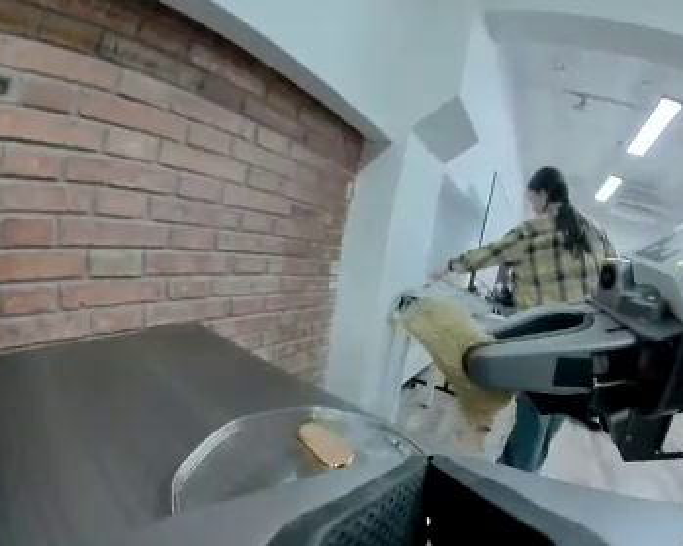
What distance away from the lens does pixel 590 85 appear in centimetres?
205.6

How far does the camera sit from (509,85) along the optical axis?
255.9cm

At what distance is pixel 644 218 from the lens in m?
3.63

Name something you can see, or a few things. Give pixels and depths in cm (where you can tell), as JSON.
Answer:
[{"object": "plaid shirt", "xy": [539, 253]}, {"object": "lid", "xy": [276, 456], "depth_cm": 33.2}]

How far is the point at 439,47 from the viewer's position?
0.98 m

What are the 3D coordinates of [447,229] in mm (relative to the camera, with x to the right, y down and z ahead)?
(666, -291, 1812)

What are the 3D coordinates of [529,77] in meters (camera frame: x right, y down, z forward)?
(1.799, -2.152, 2.419)

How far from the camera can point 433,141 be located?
3.897 feet

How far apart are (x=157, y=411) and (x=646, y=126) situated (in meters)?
4.23

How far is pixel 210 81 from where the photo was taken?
66.3 cm

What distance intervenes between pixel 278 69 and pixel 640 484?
2.76 m

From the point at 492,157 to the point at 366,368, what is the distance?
7.248 ft

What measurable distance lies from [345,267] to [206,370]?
0.76m

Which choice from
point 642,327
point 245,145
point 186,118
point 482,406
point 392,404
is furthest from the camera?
point 392,404

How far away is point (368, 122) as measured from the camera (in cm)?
97.7

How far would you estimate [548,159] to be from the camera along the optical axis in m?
3.93

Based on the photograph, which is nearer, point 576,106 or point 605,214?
point 576,106

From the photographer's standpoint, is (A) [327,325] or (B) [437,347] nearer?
(B) [437,347]
